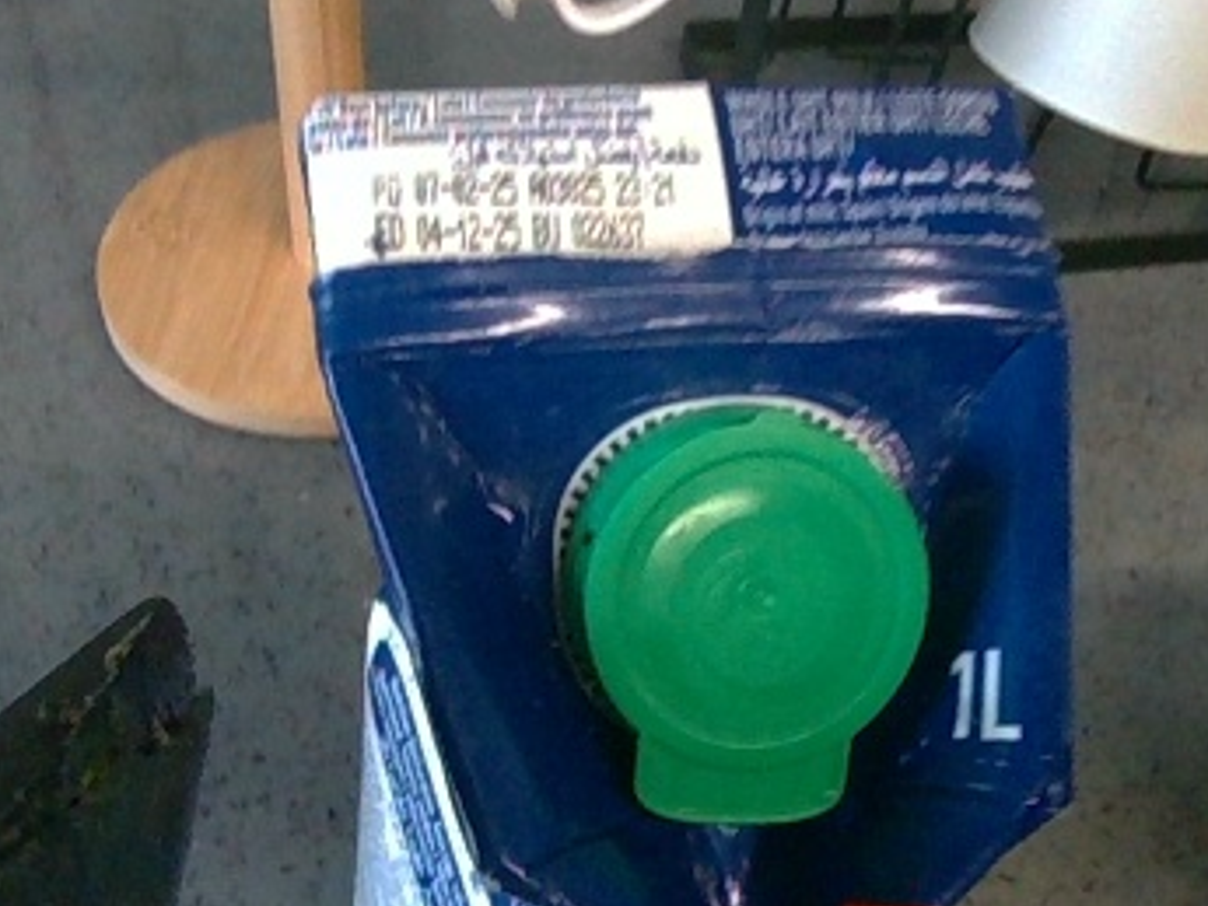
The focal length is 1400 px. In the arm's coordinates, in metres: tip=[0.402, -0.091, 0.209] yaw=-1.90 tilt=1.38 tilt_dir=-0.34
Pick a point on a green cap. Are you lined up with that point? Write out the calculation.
Green cap: pixel (744, 599)
Going straight down, the gripper lands at: (725, 720)
Gap right in the image ≈ 0.001 m
Gap up in the image ≈ 0.008 m
Image right, in the arm's axes = (cos(yaw), sin(yaw)) = (cos(-1.90), sin(-1.90)) = (-0.323, -0.946)
Image up, in the arm's axes = (-sin(yaw), cos(yaw)) = (0.946, -0.323)
Move = gap right × image right + gap up × image up = 0.001 × (-0.323, -0.946) + 0.008 × (0.946, -0.323) = (0.007, -0.004) m
Goal = tip + move = (0.402, -0.091) + (0.007, -0.004) = (0.409, -0.095) m
Length of the move = √(0.007² + (-0.004)²) = 0.008 m
Lined up (within 0.02 m)? 0.008 < 0.02, so yes
